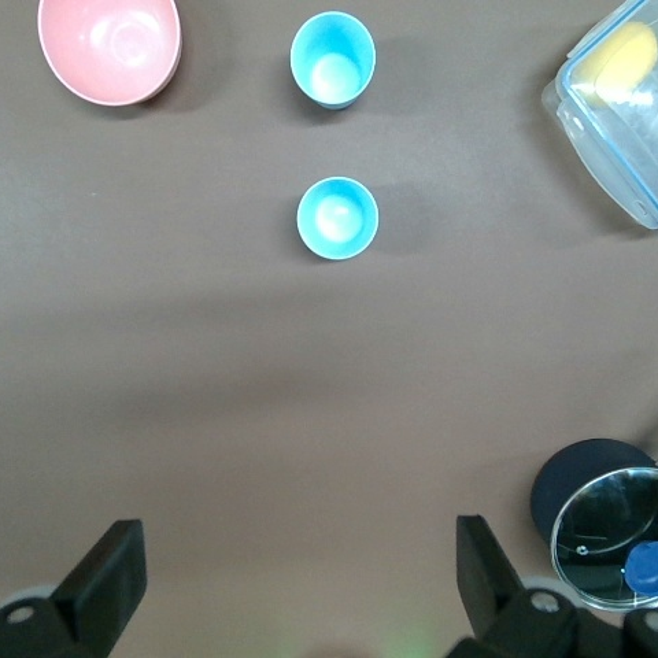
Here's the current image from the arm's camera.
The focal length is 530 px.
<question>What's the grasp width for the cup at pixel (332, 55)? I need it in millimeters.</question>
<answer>Maybe 84 millimeters.</answer>
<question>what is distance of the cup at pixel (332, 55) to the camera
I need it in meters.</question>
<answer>Around 0.547 meters.</answer>
